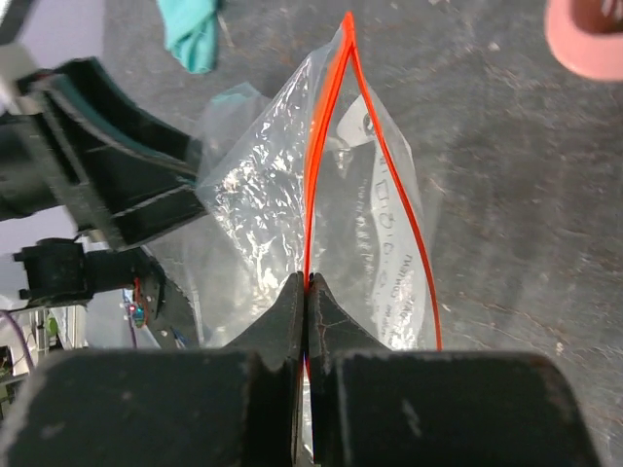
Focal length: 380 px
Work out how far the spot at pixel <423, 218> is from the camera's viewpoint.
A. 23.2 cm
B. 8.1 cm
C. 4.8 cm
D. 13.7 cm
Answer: A.
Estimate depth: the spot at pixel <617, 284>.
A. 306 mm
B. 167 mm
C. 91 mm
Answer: B.
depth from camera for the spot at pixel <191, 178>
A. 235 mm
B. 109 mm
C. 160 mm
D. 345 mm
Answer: A.
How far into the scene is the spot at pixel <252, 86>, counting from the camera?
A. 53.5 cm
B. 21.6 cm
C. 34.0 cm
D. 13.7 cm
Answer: C.
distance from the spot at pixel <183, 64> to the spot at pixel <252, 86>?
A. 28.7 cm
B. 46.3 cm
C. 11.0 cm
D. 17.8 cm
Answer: C.
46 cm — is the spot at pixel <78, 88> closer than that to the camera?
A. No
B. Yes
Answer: B.
